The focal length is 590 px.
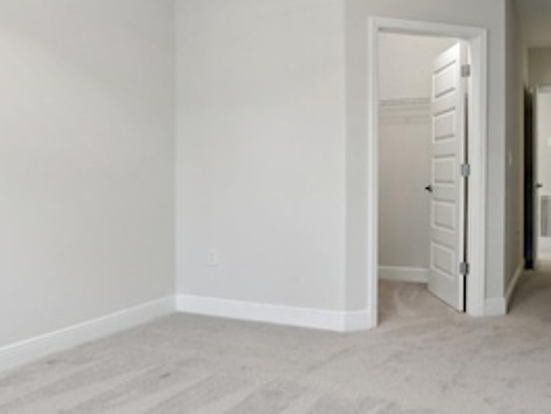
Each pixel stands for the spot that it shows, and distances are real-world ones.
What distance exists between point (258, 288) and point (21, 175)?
1.76 metres

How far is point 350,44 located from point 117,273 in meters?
2.11

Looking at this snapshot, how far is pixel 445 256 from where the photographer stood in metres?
4.65

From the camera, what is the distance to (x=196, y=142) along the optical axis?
4.31m

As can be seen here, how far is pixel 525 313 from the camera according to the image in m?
4.31

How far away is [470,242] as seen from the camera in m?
4.17

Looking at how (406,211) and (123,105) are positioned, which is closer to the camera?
(123,105)

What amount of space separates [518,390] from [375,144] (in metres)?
1.73

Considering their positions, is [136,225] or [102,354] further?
[136,225]

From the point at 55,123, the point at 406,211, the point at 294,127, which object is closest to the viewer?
the point at 55,123

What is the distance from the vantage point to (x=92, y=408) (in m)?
2.58

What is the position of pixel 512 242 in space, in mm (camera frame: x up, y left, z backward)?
(-287, -2008, -5032)

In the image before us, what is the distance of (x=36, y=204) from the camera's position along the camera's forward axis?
3.24 metres

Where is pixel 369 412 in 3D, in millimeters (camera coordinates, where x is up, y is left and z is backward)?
(-859, -393, -2536)

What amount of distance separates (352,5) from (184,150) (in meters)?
1.59

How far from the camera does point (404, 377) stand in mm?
2968

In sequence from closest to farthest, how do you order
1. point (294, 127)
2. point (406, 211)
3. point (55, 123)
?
point (55, 123)
point (294, 127)
point (406, 211)

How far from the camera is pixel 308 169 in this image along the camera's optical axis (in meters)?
3.93

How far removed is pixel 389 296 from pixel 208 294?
1544mm

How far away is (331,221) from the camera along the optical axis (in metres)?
3.87

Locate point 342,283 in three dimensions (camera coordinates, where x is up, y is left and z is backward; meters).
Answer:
(-0.49, -0.43, -3.86)

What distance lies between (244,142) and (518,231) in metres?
3.08

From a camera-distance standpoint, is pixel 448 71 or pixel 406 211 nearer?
pixel 448 71
